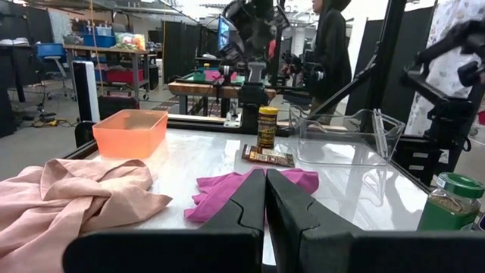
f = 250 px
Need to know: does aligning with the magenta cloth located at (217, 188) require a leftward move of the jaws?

yes

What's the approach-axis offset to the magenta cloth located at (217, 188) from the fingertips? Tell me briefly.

I'd say 0.239 m.

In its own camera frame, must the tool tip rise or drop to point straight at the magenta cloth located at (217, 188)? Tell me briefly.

I'd say down.

